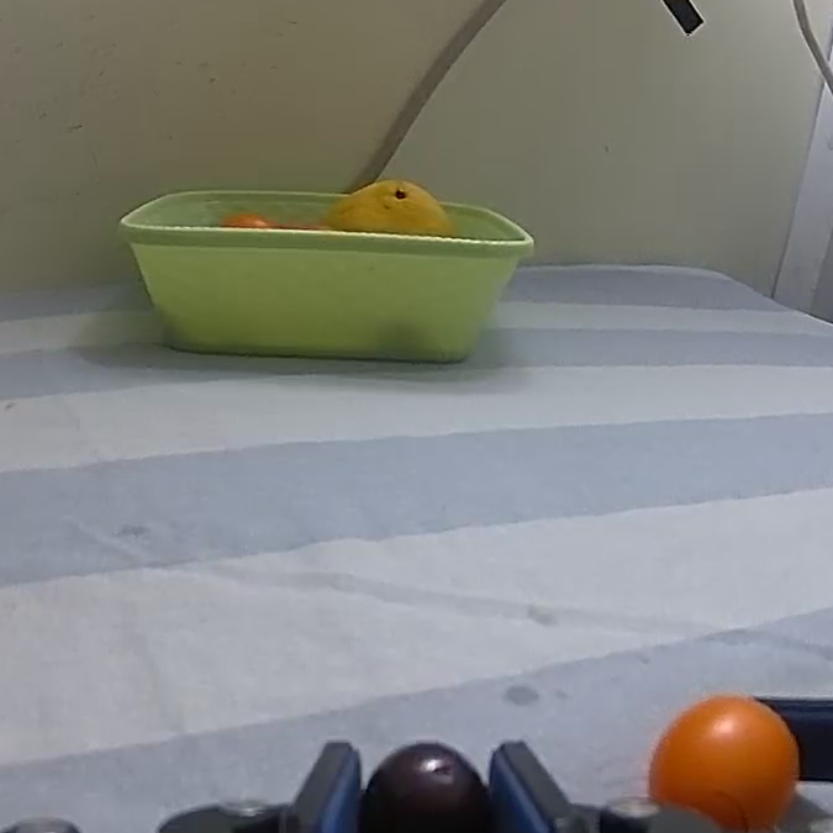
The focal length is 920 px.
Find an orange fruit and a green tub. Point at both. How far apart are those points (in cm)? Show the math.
Orange fruit: at (726, 765), depth ~ 16.0 cm
Green tub: at (327, 288), depth ~ 35.1 cm
Difference across the image ~ 17.3 cm
Depth difference = 35.1 - 16.0 = 19.1 cm
Total distance = sqrt(difference across the image**2 + depth difference**2) = sqrt(17.3**2 + 19.1**2) = 25.8 cm
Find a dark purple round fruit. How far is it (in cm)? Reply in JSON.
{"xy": [426, 815], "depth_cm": 14.5}
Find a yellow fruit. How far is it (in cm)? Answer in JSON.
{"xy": [389, 210], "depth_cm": 43.2}
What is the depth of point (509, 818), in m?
0.14
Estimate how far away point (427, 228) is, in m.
0.44
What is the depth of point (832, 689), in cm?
21.9
